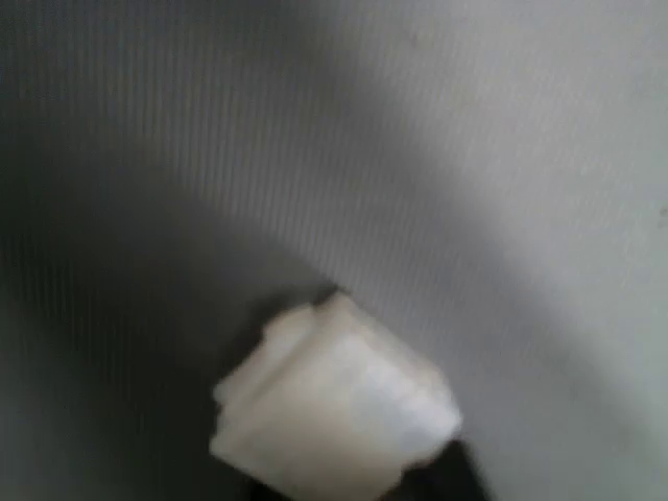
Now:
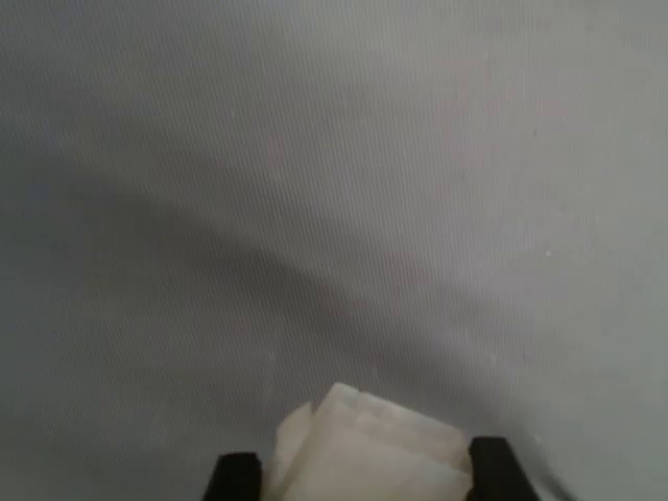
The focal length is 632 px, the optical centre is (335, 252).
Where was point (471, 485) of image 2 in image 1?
on the gripper
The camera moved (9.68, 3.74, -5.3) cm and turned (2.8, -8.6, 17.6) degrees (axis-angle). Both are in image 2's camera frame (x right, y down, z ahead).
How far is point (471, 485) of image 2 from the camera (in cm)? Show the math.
In image 1: it moves with the camera, so can't triangulate
Estimated depth ≈ 10.4 cm
